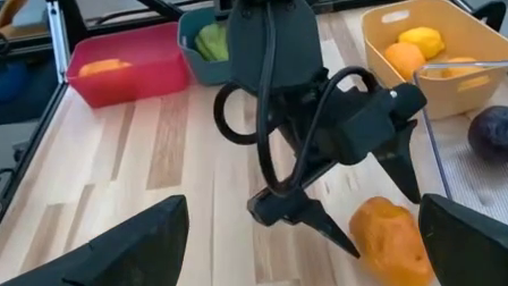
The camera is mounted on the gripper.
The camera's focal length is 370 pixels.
How big is the sideways gap from the hand to the orange basket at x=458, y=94, and which way?
Answer:
22.5 centimeters right
What's the approach-axis offset to the orange basket from the fingertips?
Answer:
36.2 centimeters
